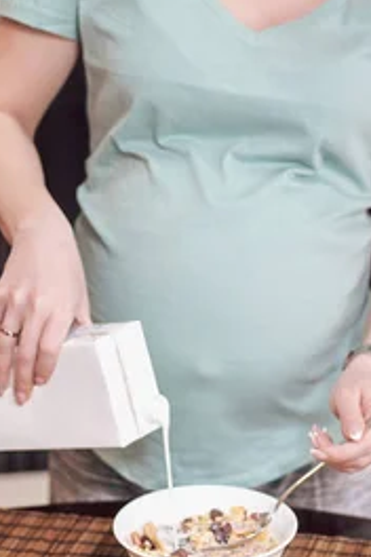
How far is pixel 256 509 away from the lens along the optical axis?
151 centimetres

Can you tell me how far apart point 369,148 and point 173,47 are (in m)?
0.22

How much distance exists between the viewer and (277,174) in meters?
1.66

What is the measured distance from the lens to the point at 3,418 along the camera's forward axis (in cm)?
145

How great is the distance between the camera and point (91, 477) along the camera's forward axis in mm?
1746

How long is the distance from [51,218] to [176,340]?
178 millimetres

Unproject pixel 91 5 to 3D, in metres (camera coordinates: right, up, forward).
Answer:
(-0.09, 0.26, 1.67)

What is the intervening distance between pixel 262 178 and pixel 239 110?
70 mm

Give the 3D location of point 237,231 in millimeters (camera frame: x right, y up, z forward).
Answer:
(49, 45, 1640)

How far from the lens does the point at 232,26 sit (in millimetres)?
1645

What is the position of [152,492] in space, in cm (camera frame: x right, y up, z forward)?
(-3, -19, 156)

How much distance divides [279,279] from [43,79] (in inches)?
12.4

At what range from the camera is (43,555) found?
1.56 m

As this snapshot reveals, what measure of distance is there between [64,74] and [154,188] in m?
0.18

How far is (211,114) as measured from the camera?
1.64 metres

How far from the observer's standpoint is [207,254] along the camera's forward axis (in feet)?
5.38

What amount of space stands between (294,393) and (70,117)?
0.70m

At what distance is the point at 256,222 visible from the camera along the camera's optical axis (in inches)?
64.7
